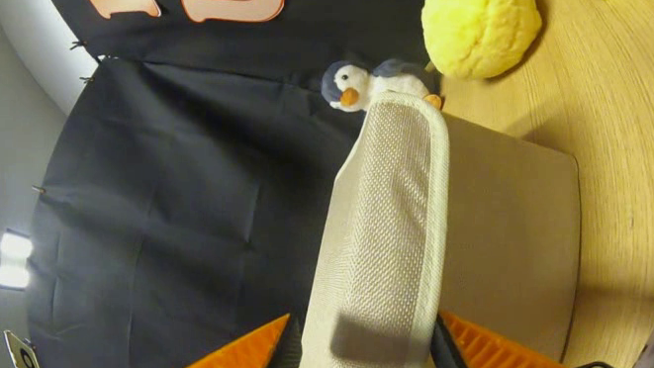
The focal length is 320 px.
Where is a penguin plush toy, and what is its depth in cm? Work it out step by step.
Pixel: (354, 85)
Endpoints: (321, 86), (434, 82)
Apparent span = sqrt((434 - 321)^2 + (86 - 82)^2) = 113 px
Actual span: about 20.4 cm
Depth = focal length * actual span / apparent span = 320 * 20.4 / 113 = 57.8 cm
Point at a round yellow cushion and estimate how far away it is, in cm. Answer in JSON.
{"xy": [482, 19], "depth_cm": 26.8}
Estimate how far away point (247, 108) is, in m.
1.056
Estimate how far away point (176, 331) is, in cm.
83.7
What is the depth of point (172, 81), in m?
1.031
